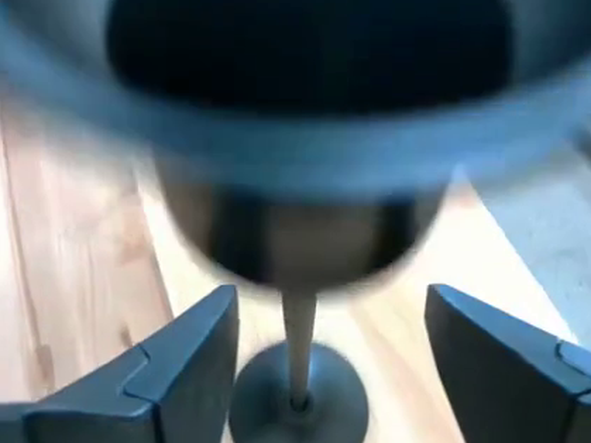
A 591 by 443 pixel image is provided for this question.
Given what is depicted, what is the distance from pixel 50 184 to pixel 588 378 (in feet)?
1.631

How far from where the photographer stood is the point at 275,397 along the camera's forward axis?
8.36 inches

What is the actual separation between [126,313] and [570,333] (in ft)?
1.100

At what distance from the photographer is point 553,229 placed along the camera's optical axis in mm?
1402

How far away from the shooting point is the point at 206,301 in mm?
95

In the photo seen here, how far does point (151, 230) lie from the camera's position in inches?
17.30

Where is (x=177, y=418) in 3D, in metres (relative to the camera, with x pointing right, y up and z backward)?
(-0.016, -0.027, -0.063)

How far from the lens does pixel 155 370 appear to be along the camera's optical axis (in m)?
0.066

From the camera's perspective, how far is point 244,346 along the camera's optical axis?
24.1 centimetres

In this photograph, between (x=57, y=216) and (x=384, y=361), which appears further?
(x=57, y=216)

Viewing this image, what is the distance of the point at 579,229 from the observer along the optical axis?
4.602ft

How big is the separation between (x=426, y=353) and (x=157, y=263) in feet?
0.887

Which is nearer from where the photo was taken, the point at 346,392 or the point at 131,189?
the point at 346,392

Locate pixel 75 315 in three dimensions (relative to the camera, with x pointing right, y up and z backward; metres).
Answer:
(-0.191, -0.082, -0.398)

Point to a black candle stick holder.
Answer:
[301,402]

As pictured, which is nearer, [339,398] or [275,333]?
[339,398]

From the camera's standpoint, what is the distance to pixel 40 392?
0.366 meters
